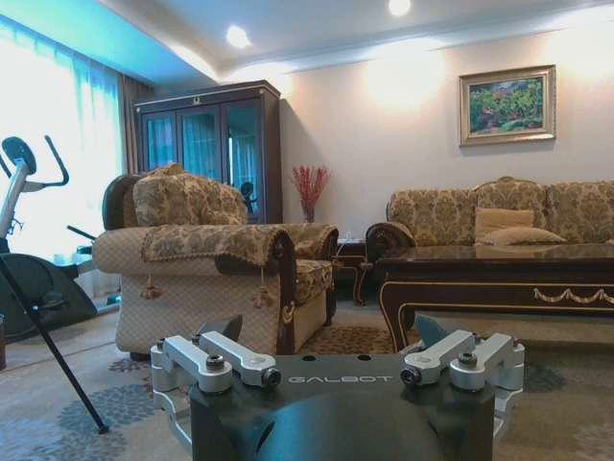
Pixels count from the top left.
<question>Can you tell how far the spot at <117, 279> is from the camera in feet?</question>
<answer>12.2ft</answer>
<question>Of the spot at <193, 77> and the spot at <389, 208>, which is a longer way from the camera?</question>
<answer>the spot at <193, 77></answer>
<question>Work out how far the spot at <193, 77> is from the spot at <117, 279>. Measure in feet.</question>
<answer>7.4ft</answer>
<question>Along the viewing direction, how far away is the spot at <50, 206> in feet?</question>
<answer>10.9ft</answer>
<question>How far does the camera sit from the spot at <454, 132> in feet?</question>
<answer>11.6ft</answer>
